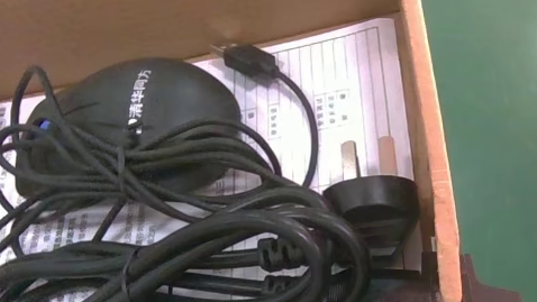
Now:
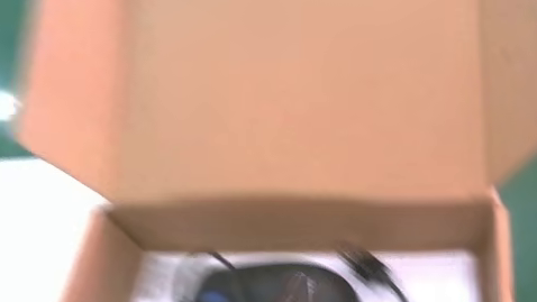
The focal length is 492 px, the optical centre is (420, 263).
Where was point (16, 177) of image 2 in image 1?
out of view
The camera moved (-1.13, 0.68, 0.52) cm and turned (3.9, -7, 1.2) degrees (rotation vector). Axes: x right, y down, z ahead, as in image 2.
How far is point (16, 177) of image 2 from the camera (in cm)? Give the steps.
Same point in image 1: out of view, so can't triangulate
Estimated depth ≈ 33.2 cm
